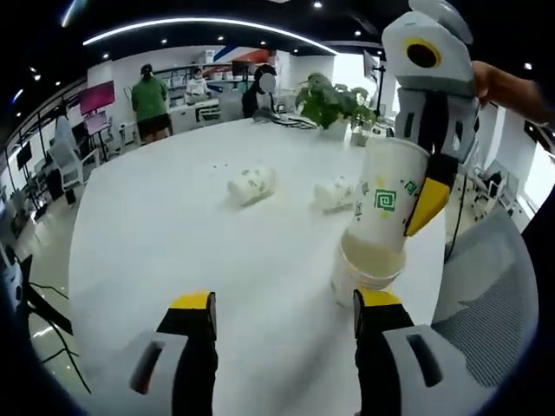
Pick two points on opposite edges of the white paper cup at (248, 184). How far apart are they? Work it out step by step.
Real size ~ 9.9 cm
Endpoints: (230, 192), (275, 175)
Apparent size = sqrt((275 - 230)**2 + (192 - 175)**2) = 48 px
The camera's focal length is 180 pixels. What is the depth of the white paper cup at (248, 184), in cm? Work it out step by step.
Depth = focal length * real size / apparent size = 180 * 9.9 / 48 = 37.1 cm
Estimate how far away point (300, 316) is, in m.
0.199
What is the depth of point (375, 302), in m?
0.084
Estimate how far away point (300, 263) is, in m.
0.265
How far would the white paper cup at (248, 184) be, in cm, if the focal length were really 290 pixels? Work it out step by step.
Depth = focal length * real size / apparent size = 290 * 9.9 / 48 = 59.8 cm
